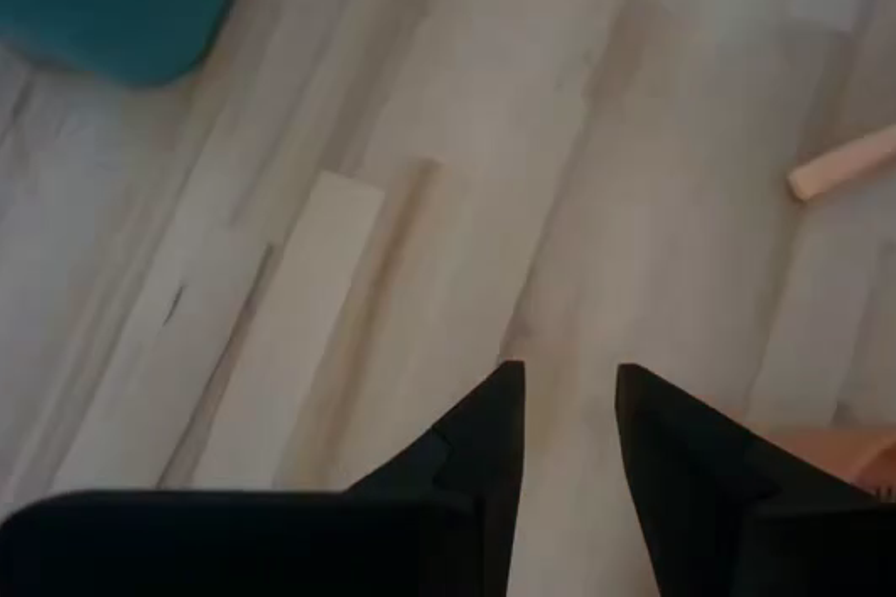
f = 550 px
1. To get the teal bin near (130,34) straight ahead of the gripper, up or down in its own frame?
up
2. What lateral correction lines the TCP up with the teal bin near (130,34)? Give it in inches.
left: 8.3
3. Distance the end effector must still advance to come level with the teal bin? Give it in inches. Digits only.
8.0
